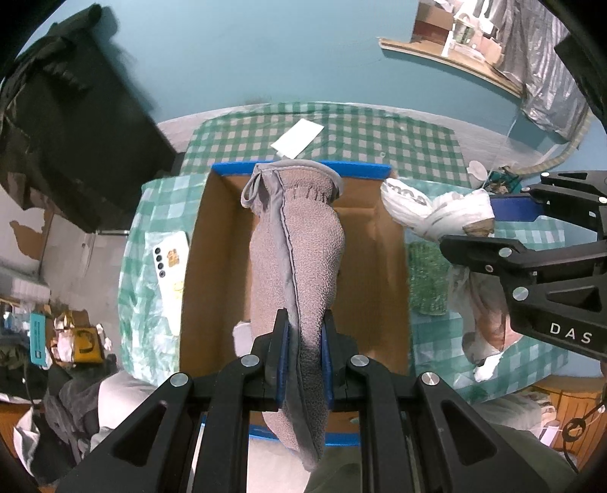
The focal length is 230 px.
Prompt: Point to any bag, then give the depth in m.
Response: (436, 212), 0.13 m

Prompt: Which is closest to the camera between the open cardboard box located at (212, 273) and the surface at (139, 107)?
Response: The open cardboard box located at (212, 273) is in front.

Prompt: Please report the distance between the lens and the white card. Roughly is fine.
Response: 0.82 m.

